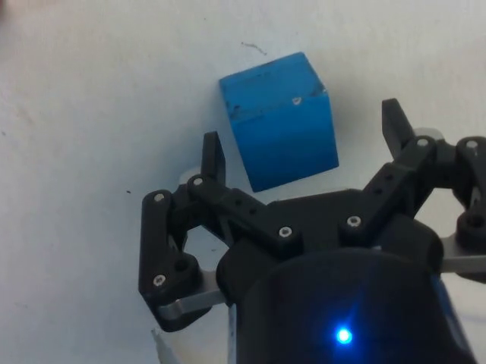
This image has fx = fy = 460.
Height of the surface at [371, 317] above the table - 18 centimeters
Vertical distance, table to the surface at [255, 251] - 14 centimeters
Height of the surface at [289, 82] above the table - 3 centimeters
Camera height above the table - 24 centimeters
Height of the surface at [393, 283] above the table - 17 centimeters
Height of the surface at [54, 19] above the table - 0 centimeters
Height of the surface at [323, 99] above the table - 5 centimeters
